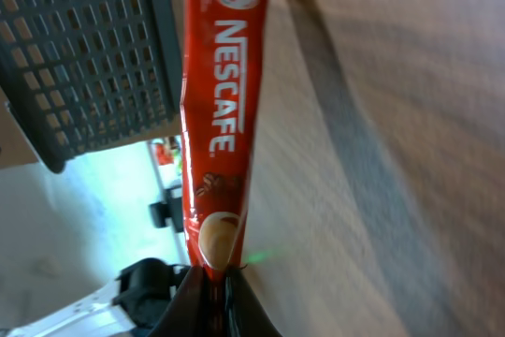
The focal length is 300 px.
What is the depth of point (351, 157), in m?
0.098
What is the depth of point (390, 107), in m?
0.075
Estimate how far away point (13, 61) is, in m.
0.428
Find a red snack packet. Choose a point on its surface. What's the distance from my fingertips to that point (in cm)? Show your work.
Where the fingertips would meet: pixel (215, 279), depth ≈ 9.5 cm
Red snack packet: pixel (223, 21), depth ≈ 9.7 cm
Forward = object depth - fingertip depth = 9.7 - 9.5 = 0.2 cm
Right of the fingertips ≈ 0.3 cm
Down from the fingertips ≈ -8.2 cm
Distance = √(forward² + right² + down²) = √(0.2² + 0.3² + (-8.2)²) = 8.2 cm
